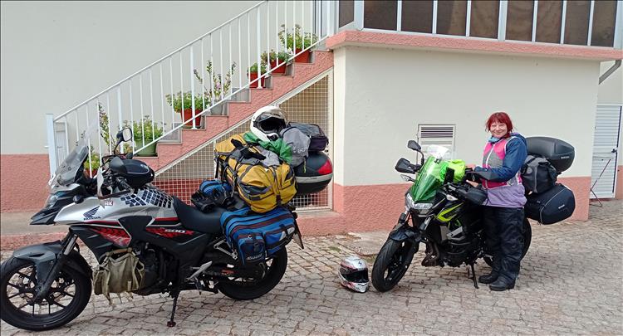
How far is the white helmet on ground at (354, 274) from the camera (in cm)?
394.5
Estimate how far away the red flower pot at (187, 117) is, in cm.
579.9
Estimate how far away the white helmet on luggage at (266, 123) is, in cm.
341.0
